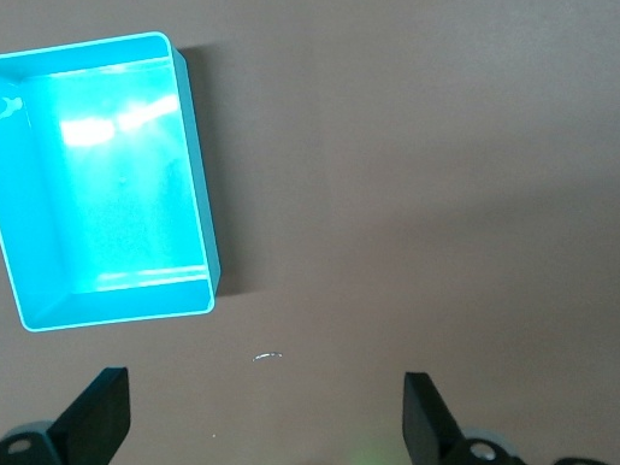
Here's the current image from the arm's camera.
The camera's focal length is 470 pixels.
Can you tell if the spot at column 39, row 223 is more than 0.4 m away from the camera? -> Yep.
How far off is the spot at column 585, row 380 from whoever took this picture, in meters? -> 0.696 m.
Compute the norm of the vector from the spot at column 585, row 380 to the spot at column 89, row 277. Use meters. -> 0.735 m.
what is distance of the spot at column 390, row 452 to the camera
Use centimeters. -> 72.4 cm.
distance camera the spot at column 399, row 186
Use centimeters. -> 62.5 cm.
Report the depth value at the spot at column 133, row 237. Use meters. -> 0.642 m.
